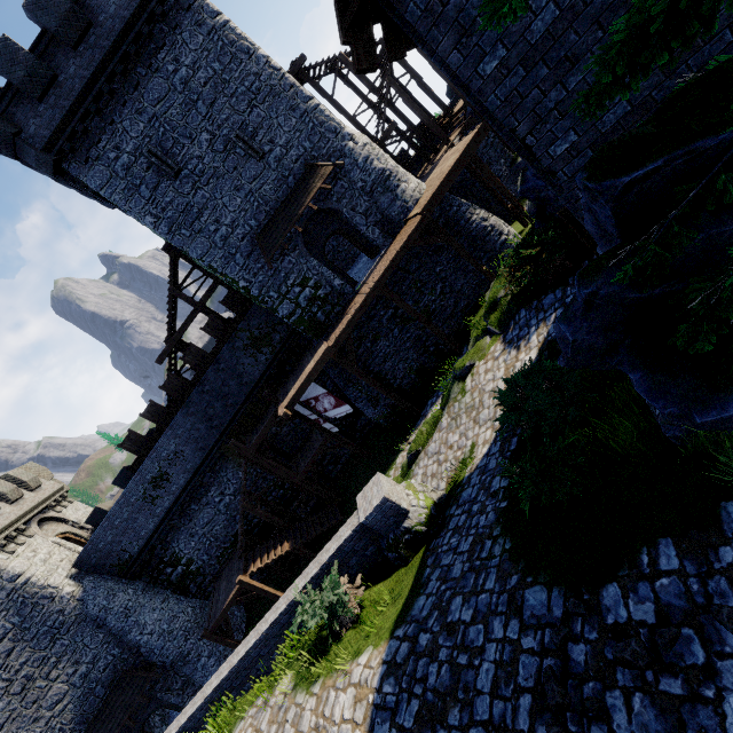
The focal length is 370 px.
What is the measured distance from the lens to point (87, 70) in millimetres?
15320

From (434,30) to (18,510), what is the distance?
29640mm

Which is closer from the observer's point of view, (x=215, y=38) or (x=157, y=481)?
(x=215, y=38)

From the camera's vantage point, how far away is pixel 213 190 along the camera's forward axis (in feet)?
57.9

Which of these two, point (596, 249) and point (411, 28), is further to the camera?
point (596, 249)

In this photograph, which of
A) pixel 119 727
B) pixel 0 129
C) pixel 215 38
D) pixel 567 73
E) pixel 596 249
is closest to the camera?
pixel 567 73

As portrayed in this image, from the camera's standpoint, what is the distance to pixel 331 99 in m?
22.0

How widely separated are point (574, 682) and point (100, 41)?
959 inches

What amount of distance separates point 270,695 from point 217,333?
692 inches

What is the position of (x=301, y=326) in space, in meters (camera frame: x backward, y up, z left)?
(-19.91, 2.15, 3.51)

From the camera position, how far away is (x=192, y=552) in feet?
73.0

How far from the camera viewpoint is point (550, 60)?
15.3 ft

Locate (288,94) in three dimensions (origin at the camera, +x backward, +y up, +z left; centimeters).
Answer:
(-1759, 1306, 377)

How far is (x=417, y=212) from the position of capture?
1758 cm

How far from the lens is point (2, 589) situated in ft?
58.3

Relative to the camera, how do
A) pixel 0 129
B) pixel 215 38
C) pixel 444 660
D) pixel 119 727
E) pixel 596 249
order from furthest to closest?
pixel 119 727 → pixel 215 38 → pixel 0 129 → pixel 596 249 → pixel 444 660

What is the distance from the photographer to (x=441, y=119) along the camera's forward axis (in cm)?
2466

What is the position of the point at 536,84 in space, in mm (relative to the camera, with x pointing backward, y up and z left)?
(-4852, 3737, -2251)

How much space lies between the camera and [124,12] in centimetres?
1523

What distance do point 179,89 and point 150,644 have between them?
90.5ft

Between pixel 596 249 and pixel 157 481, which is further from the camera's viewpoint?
pixel 157 481

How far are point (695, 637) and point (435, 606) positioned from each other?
13.5 ft

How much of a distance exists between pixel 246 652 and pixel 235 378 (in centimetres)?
1377
